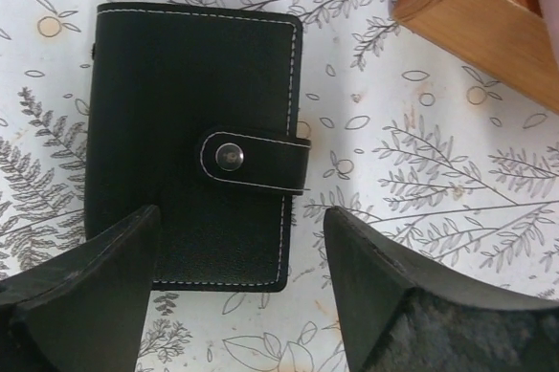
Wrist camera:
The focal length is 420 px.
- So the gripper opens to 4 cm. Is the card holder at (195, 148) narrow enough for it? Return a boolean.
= False
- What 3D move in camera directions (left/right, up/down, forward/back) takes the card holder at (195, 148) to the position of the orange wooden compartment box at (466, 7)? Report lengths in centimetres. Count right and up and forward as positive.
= [9.1, 4.7, -0.7]
